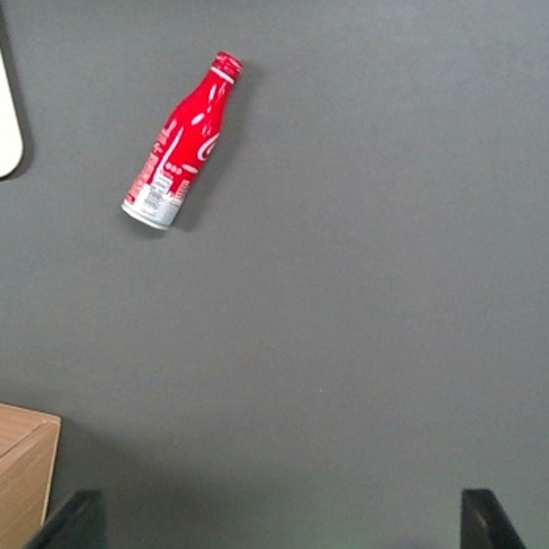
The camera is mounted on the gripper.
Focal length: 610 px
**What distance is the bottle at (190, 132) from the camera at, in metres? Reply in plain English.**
The camera is separated from the bottle at (190, 132) by 0.603 m.

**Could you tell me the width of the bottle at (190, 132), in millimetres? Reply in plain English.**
To grasp the bottle at (190, 132), the gripper must open about 53 mm.

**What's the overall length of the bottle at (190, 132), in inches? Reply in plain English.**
The real-world length of the bottle at (190, 132) comes to approximately 7.4 in.

